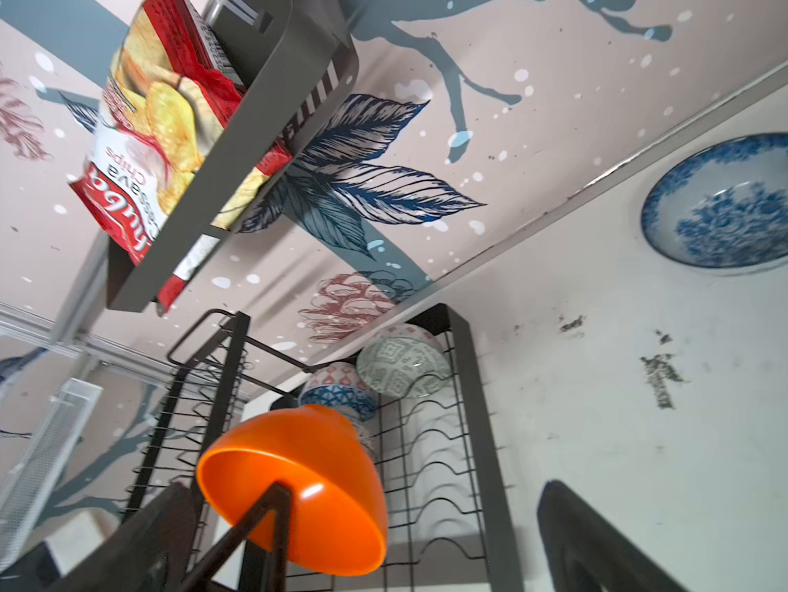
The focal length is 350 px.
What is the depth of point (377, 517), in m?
0.189
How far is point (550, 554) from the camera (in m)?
0.091
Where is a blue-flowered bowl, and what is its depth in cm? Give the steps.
Location: (749, 207)
Edge pixels: (738, 137), (763, 265)
Size in pixels = sqrt((763 - 738)**2 + (265 - 137)**2) = 130 px
Real size ~ 10.3 cm
Distance = focal length * real size / size in pixels = 350 * 10.3 / 130 = 27.7 cm
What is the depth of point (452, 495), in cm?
40.0
